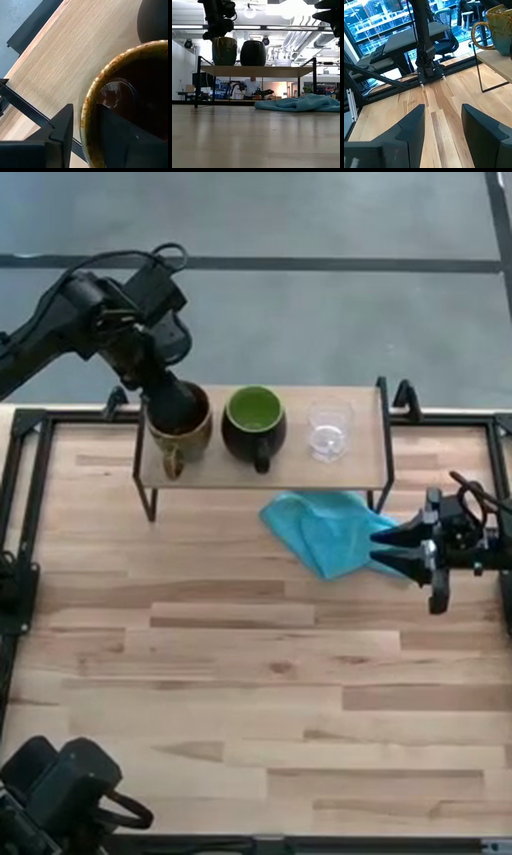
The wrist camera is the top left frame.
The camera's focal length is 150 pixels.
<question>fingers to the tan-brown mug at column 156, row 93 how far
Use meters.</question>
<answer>0.088m</answer>
